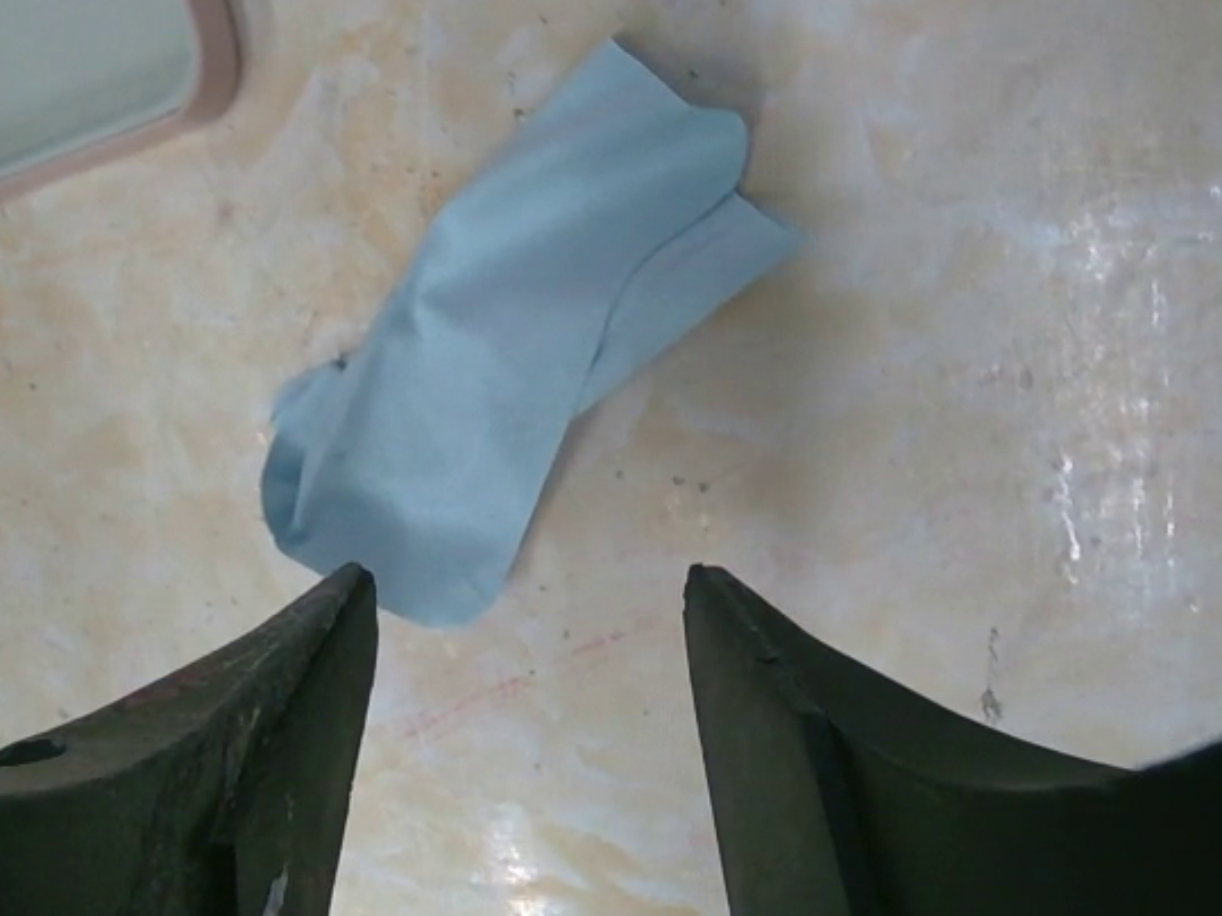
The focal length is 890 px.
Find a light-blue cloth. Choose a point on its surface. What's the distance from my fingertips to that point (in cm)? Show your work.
Where the fingertips would meet: at (535, 579), depth ≈ 14.9 cm
Light-blue cloth: at (606, 230), depth ≈ 17.4 cm
Forward = object depth - fingertip depth = 17.4 - 14.9 = 2.5 cm
Right of the fingertips ≈ 1.3 cm
Down from the fingertips ≈ -6.5 cm
Distance = sqrt(forward^2 + right^2 + down^2) = sqrt(2.5^2 + 1.3^2 + (-6.5)^2) = 7.1 cm
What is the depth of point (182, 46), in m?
0.195
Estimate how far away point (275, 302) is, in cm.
20.8
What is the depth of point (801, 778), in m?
0.084
